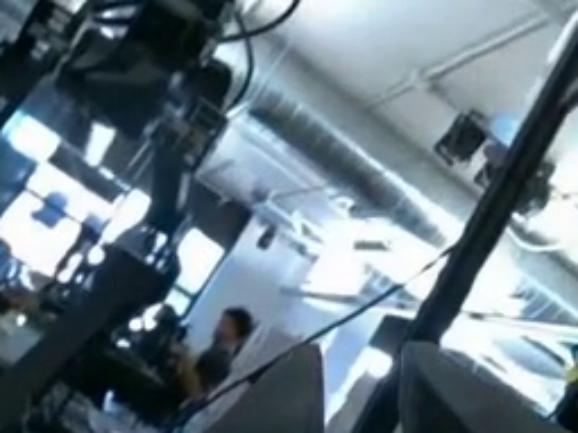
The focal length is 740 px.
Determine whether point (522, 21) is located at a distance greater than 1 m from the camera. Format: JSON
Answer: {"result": true}
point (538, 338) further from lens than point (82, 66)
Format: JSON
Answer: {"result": true}
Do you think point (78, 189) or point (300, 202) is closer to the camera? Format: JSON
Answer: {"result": "point (78, 189)"}
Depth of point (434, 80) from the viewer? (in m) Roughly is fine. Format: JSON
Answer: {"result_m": 3.8}
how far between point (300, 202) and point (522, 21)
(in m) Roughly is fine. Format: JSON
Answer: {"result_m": 2.3}
